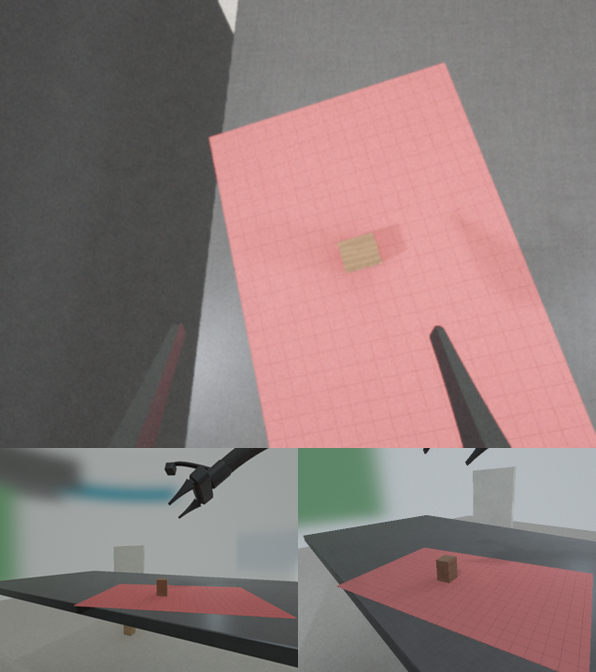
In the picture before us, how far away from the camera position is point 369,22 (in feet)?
1.44

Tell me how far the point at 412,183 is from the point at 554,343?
23.1cm

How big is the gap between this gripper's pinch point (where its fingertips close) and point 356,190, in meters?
0.30

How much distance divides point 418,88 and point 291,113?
6.83 inches

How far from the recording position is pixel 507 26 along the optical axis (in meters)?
0.40

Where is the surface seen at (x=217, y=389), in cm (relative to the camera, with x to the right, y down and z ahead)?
(-10.1, 20.5, 38.0)

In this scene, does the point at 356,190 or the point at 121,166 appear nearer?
the point at 356,190

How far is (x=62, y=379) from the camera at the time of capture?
0.55m

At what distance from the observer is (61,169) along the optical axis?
53.1cm

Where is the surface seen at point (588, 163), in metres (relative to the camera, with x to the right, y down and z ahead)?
(0.340, -0.070, 0.358)

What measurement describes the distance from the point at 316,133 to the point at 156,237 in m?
0.57

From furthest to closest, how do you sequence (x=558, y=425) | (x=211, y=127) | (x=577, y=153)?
1. (x=211, y=127)
2. (x=577, y=153)
3. (x=558, y=425)

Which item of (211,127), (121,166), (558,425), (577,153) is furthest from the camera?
(211,127)

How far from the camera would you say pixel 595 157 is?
0.36m

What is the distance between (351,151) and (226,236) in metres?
0.20

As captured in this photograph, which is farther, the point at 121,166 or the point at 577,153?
the point at 121,166

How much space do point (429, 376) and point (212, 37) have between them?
118.2 centimetres

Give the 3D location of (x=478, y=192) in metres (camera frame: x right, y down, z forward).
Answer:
(0.220, -0.038, 0.372)

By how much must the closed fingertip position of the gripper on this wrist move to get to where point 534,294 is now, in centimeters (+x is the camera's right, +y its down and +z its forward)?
(26.1, 3.7, 22.1)

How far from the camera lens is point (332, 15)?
1.476 feet

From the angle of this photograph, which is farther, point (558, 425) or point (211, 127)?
point (211, 127)

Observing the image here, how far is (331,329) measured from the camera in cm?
37.0

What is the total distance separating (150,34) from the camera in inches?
29.28

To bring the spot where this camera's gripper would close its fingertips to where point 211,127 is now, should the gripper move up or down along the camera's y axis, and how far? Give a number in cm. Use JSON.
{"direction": "up", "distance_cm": 38.2}

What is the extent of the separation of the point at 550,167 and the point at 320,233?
0.936ft

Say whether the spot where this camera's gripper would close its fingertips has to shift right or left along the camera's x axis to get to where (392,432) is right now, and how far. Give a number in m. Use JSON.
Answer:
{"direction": "right", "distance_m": 0.100}

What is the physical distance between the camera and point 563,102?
0.38 meters
